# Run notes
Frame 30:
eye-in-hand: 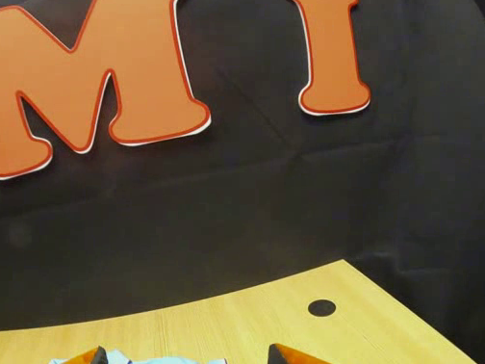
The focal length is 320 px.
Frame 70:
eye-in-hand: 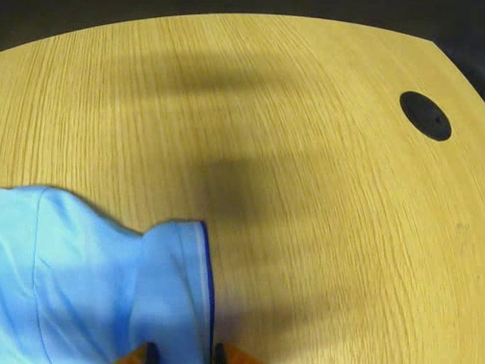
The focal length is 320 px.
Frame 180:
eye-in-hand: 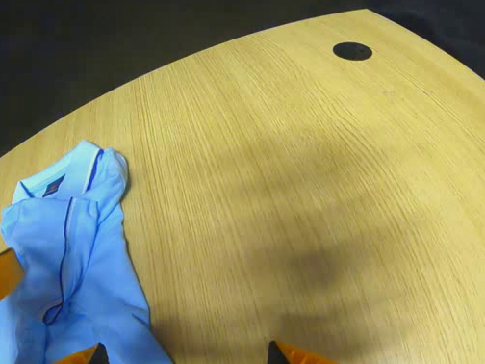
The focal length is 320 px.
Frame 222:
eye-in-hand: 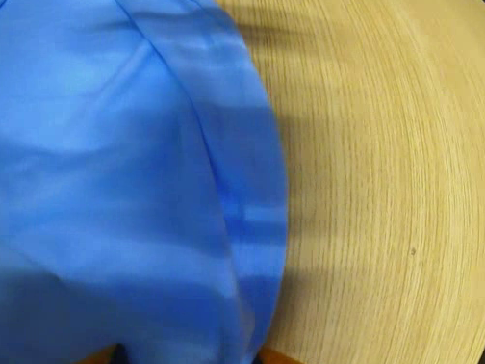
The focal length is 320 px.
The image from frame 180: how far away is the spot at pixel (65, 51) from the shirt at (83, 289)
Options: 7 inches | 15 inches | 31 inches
15 inches

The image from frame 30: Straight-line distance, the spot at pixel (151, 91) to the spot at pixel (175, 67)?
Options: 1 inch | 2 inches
2 inches

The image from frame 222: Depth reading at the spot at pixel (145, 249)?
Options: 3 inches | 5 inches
5 inches

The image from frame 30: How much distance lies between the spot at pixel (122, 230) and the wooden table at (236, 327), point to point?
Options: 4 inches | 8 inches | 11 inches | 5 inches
11 inches

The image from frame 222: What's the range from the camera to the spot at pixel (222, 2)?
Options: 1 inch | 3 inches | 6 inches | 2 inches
6 inches

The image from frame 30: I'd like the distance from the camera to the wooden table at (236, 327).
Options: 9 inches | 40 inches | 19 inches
19 inches

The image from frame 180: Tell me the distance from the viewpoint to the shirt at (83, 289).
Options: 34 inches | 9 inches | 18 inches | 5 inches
9 inches

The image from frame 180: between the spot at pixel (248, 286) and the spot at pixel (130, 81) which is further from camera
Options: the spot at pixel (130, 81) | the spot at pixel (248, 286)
the spot at pixel (130, 81)

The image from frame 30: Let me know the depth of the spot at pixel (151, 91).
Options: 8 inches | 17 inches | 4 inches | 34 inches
17 inches

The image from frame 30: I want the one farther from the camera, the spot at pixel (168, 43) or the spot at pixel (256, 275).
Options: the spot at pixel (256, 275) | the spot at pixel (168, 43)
the spot at pixel (256, 275)

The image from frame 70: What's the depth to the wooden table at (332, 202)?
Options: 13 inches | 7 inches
7 inches

